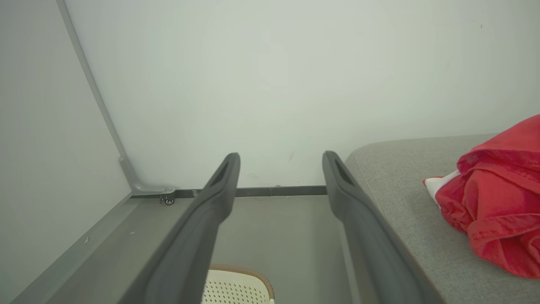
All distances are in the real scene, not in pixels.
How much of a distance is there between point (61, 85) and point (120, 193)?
19.36 inches

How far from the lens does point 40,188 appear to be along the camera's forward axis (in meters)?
0.66

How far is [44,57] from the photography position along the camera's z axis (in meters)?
0.68

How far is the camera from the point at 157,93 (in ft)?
2.76

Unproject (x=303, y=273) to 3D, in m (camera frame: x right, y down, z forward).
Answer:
(0.110, 0.339, 0.652)

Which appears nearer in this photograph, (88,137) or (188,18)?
(188,18)

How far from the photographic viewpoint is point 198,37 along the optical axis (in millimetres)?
714

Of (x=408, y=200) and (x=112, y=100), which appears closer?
(x=408, y=200)

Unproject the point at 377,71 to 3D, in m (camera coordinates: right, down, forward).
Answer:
(0.365, -0.322, 0.686)

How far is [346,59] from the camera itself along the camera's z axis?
68.3cm

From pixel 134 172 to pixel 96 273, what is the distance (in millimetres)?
480

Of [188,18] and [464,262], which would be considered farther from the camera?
[188,18]

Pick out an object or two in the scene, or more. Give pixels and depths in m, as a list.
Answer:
- basket (248, 272): 0.505 m
- clothing (494, 211): 0.189 m
- small caster (168, 201): 1.051 m
- seat (396, 177): 0.389 m

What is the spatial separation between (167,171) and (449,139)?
108.7 centimetres

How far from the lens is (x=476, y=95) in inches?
26.57

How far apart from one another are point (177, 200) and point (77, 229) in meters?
0.41

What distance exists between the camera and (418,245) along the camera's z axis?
0.889ft

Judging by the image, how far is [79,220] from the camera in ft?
2.55
